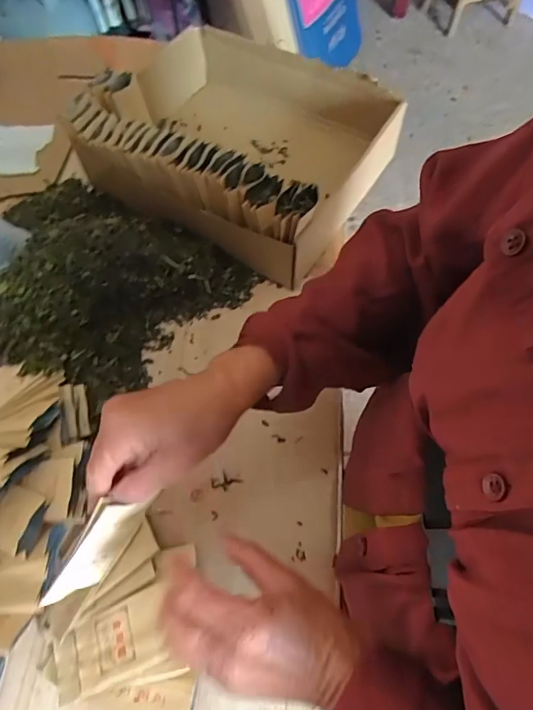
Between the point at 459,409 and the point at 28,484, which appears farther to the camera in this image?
the point at 28,484

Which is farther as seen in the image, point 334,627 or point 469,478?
point 334,627

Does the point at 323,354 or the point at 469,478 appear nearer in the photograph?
the point at 469,478

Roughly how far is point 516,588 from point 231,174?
444 millimetres

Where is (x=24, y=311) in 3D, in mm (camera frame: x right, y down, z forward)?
(-238, -41, 469)

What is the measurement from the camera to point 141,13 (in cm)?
156.3

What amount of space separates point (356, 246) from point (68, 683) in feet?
1.371

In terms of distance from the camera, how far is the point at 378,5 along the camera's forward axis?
2.095m

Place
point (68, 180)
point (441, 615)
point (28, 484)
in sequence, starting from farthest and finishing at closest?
1. point (68, 180)
2. point (28, 484)
3. point (441, 615)

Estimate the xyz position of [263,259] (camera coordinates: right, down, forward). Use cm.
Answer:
(-0.3, -10.6, 54.2)

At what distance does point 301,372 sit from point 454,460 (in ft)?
0.442

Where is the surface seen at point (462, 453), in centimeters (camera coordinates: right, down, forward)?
(8.9, 4.6, 21.3)

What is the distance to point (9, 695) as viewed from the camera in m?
0.380

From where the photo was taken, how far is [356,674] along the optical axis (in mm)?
263

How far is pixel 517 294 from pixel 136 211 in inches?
19.94

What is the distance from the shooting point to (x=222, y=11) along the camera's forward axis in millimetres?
1214

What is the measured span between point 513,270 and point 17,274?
1.529ft

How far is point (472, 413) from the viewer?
21.2 cm

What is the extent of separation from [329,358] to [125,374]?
0.261 metres

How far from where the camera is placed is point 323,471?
46.4 cm

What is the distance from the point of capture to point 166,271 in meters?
0.528

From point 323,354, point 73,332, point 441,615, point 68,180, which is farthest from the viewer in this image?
point 68,180

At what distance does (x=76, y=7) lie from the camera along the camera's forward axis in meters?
1.367
